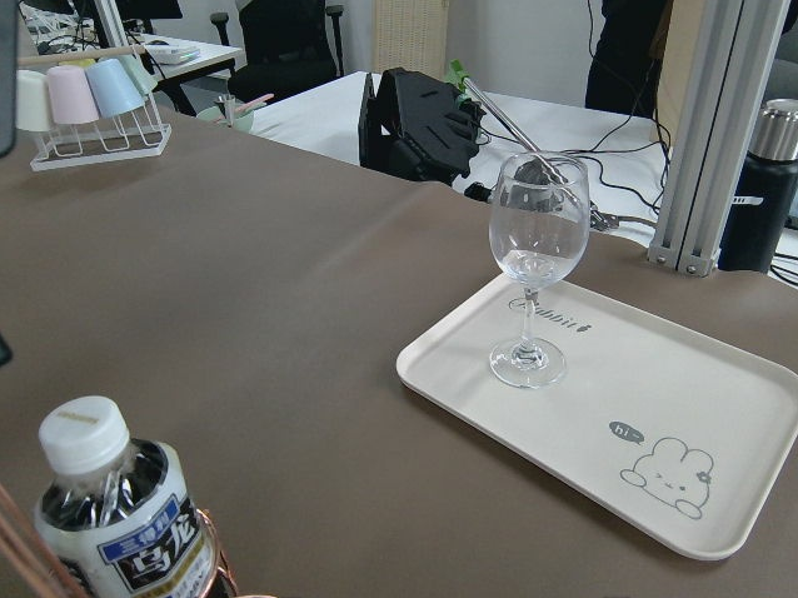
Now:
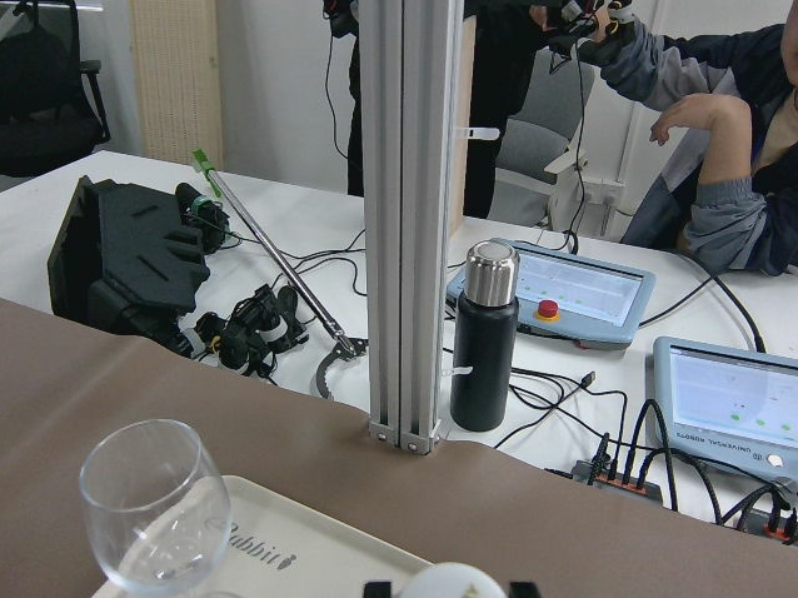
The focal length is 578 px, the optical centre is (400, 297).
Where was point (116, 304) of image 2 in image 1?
[412, 160]
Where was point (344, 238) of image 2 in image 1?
[587, 142]
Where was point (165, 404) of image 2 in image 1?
[463, 226]
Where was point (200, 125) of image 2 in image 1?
[425, 64]
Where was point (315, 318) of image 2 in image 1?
hidden
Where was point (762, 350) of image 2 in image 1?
out of view
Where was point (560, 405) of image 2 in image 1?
out of view
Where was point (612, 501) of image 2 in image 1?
out of view
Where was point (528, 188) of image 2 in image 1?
hidden
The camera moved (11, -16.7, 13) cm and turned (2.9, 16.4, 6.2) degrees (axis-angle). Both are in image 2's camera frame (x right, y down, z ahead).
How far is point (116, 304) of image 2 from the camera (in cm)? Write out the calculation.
Match in image 1: (412, 160)
Lens distortion: small
With the camera's turn undone = (412, 160) rotated by (-2.9, -16.4, -6.2) degrees = (230, 195)
Parallax in x = 230 − 116 = 114 px
Pixels from centre = 230 − 400 = -170 px
Depth = (focal length × move right − pixels from centre × move ahead) / parallax = (578 × 11 − (-170) × 13) / 114 = (6358 − (-2210)) / 114 = 8568 / 114 = 75.2 cm
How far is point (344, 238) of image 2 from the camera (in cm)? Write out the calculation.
Match in image 1: (587, 142)
Lens distortion: small
With the camera's turn undone = (587, 142) rotated by (-2.9, -16.4, -6.2) degrees = (399, 170)
Parallax in y = 170 − 238 = -68 px
Pixels from centre = 170 − 297 = -127 px
Depth = (focal length × move down − pixels from centre × move ahead) / parallax = (578 × (-16.7) − (-127) × 13) / (-68) = (-9652.6 − (-1651)) / (-68) = -8001.6 / (-68) = 117.7 cm
